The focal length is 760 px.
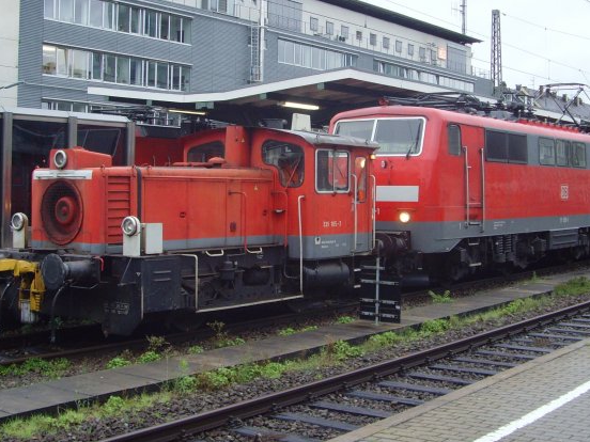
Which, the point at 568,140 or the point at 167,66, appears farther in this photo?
the point at 167,66

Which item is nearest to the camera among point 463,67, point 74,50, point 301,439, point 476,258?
point 301,439

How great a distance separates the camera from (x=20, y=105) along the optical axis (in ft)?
123

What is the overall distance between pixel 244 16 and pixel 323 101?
89.0 ft

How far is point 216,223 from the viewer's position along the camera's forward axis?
11.4 metres

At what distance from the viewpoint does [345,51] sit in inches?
2141

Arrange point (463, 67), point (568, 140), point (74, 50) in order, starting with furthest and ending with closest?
1. point (463, 67)
2. point (74, 50)
3. point (568, 140)

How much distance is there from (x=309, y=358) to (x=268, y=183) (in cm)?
329

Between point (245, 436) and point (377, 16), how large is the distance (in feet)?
185

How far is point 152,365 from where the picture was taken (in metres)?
9.23

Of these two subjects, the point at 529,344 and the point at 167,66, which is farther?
the point at 167,66

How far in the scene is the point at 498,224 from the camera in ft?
55.0

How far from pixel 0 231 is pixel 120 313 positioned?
7.10 meters

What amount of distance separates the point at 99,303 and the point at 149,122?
28.3ft

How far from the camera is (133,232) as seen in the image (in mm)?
9816

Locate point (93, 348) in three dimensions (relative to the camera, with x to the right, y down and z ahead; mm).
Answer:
(-2719, 1722, 10393)

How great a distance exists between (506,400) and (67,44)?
36.6 m

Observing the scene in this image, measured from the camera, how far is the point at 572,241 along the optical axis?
2021 centimetres

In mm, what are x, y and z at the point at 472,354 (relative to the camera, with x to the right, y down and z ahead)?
(2444, 1840, 10502)

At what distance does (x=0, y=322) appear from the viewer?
10478mm

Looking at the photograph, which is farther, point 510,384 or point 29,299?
point 29,299

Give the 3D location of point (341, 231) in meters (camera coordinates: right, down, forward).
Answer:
(0.79, 0.17, 12.94)

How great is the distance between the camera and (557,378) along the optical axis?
849 centimetres
